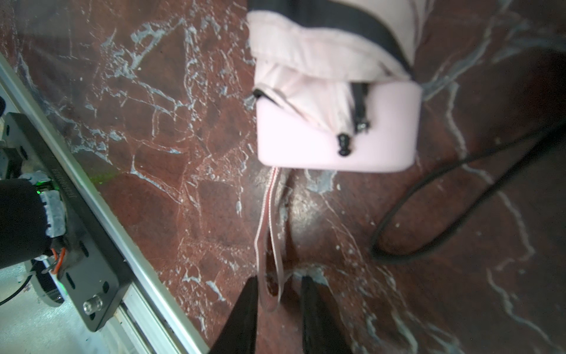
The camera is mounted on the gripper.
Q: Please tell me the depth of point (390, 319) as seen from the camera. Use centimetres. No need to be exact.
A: around 8 cm
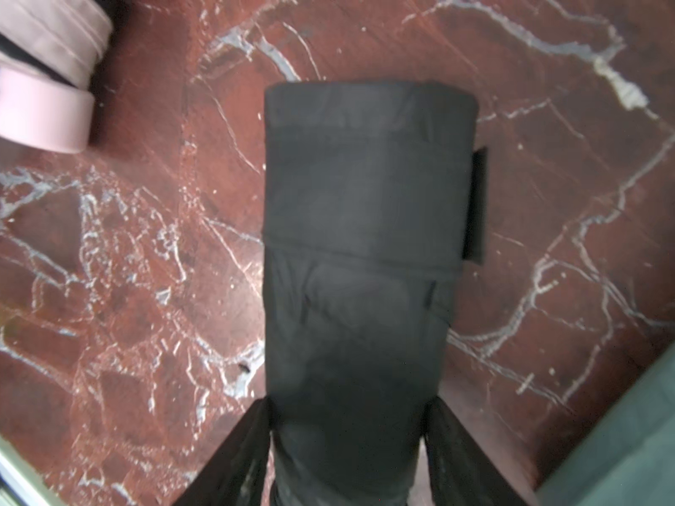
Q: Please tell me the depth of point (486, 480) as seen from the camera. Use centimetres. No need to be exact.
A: around 6 cm
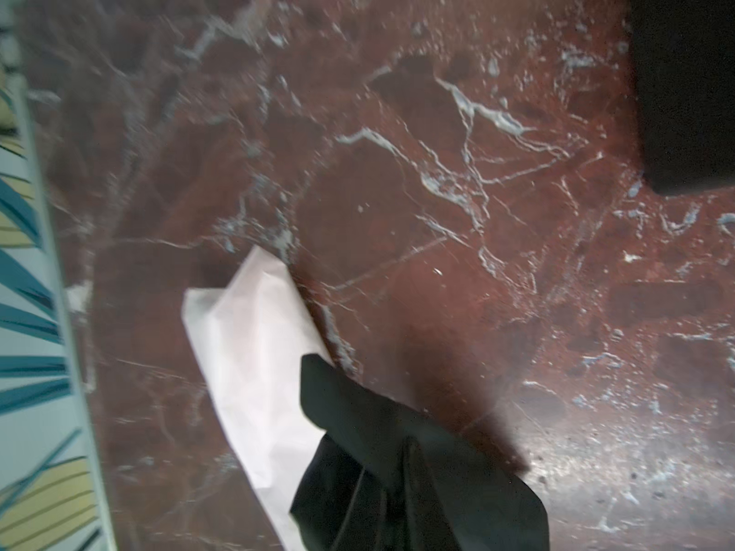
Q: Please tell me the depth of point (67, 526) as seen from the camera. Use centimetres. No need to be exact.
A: around 32 cm
